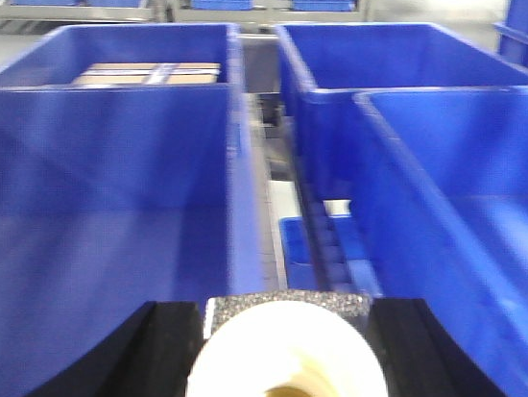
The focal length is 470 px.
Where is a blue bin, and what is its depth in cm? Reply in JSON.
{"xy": [473, 201], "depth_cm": 69.2}
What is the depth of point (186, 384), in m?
0.098
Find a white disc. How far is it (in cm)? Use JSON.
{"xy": [297, 346], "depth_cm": 11.2}
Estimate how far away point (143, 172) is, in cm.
61.5
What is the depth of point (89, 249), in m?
0.577
